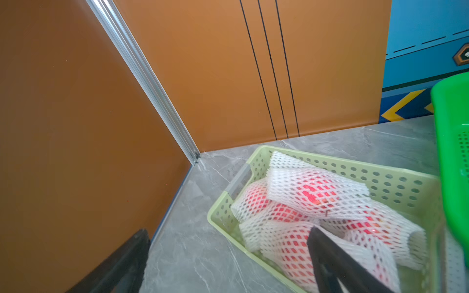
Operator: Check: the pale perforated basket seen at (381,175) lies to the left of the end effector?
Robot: no
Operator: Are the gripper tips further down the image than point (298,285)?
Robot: no
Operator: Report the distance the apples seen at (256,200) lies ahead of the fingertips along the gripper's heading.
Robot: 17.8 cm
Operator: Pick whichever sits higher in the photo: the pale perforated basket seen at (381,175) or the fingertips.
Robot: the pale perforated basket seen at (381,175)
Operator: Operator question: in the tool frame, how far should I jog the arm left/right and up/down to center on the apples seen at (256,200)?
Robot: 5.3 cm right, 14.9 cm down
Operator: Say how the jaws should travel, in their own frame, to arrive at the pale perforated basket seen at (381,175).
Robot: 24.4 cm right, 7.3 cm down, 15.1 cm forward
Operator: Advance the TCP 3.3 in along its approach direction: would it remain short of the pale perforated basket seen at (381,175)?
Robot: yes
